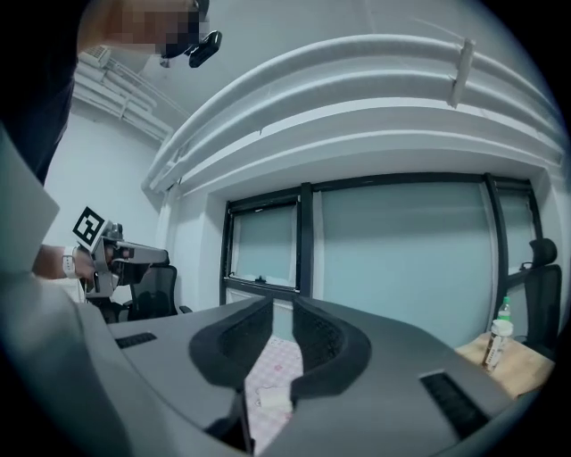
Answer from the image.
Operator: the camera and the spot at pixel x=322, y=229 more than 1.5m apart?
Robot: No
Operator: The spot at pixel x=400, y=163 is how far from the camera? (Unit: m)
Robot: ~0.673m
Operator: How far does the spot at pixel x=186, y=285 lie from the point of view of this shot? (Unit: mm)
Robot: ~1176mm
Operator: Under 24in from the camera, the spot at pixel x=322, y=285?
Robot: No
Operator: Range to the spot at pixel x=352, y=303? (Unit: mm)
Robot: ~829mm
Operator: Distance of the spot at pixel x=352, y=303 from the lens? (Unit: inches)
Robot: ~32.7in
